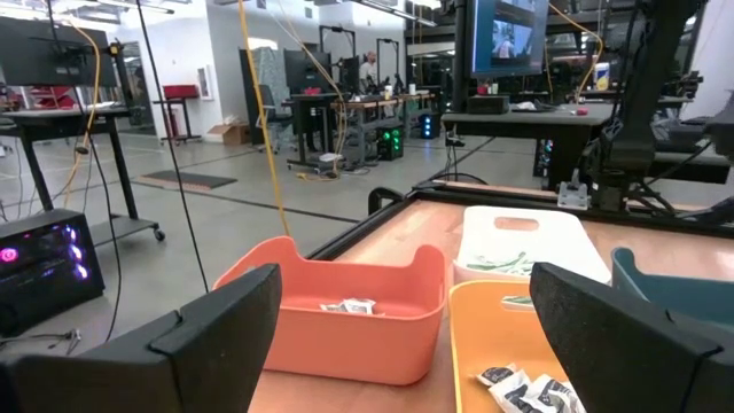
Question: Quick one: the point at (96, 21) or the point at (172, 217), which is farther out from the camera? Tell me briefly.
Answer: The point at (96, 21) is the farther one.

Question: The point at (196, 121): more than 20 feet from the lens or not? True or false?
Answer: false

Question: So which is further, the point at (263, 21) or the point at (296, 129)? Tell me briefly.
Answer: The point at (263, 21) is further.

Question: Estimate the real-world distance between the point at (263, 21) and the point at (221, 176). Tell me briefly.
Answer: 6.6 feet or so.

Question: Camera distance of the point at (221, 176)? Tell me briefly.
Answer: The depth is 12.4 feet.

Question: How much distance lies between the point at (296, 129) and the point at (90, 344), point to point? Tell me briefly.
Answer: I'd say 8.7 feet.

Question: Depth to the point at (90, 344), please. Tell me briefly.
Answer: The depth is 4.9 feet.

